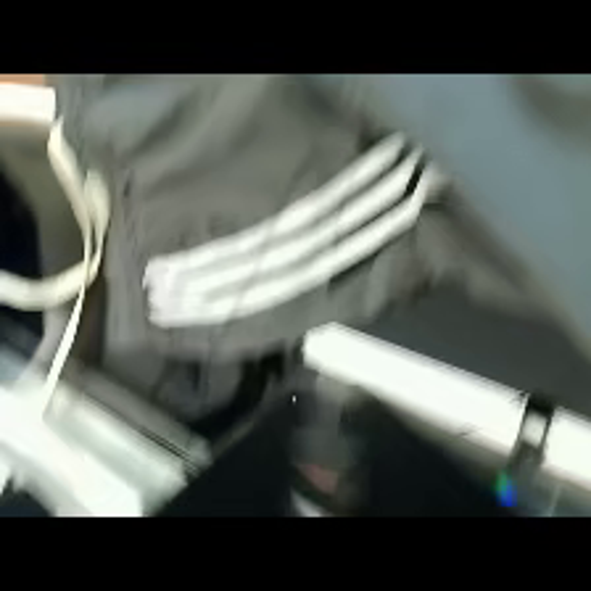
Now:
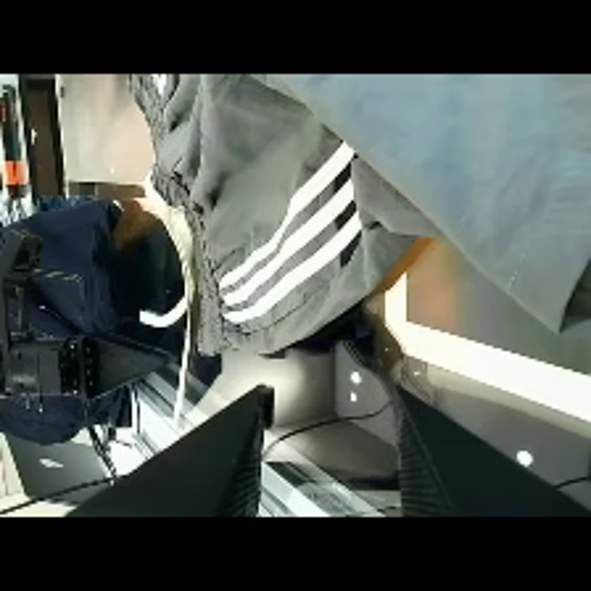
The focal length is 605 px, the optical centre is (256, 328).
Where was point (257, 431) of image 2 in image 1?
on the gripper
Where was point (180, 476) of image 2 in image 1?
on the gripper
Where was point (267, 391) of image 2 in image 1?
on the gripper
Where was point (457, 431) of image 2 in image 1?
on the gripper
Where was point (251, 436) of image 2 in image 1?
on the gripper
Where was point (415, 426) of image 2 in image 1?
on the gripper
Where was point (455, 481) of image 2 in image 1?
on the gripper
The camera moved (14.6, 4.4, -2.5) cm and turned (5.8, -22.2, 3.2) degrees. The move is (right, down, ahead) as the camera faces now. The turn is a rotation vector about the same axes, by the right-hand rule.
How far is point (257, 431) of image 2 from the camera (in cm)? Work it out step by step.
Same point in image 1: it moves with the camera, so can't triangulate
Estimated depth ≈ 14.1 cm
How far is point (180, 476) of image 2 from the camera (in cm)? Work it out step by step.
Same point in image 1: it moves with the camera, so can't triangulate
Estimated depth ≈ 11.1 cm
